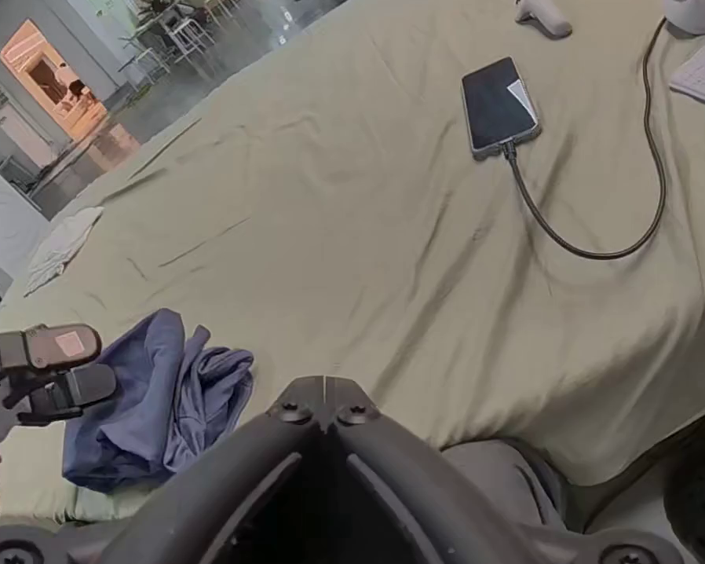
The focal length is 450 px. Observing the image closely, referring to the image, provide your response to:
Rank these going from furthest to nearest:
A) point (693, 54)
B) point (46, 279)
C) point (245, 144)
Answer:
1. point (46, 279)
2. point (245, 144)
3. point (693, 54)

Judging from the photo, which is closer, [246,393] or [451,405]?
[451,405]

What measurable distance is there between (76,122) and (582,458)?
8306 millimetres

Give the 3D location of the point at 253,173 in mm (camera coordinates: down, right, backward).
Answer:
(-161, -150, -649)

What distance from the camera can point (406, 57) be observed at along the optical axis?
619 mm

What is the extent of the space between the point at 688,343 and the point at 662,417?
0.064 metres

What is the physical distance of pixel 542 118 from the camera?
1.277 ft

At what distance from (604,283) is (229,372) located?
307 mm

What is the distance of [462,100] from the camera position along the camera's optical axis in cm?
47.9

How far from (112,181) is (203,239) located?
2.542 ft

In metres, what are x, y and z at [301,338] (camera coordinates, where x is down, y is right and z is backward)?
(0.052, -0.045, -0.398)

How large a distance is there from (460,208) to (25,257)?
3.051 meters

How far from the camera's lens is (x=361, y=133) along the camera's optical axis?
1.814ft

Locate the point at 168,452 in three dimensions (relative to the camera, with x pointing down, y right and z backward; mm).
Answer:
(144, -145, -332)

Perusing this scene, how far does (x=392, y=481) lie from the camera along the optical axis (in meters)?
0.081

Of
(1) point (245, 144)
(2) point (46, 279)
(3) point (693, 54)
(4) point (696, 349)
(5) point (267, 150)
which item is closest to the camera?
(4) point (696, 349)

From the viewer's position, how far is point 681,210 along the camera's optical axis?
0.857 feet

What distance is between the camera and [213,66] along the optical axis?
13.150ft

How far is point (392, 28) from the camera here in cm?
72.3

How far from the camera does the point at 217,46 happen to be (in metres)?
4.587

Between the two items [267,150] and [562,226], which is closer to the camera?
[562,226]

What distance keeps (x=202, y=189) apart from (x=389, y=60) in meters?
0.381
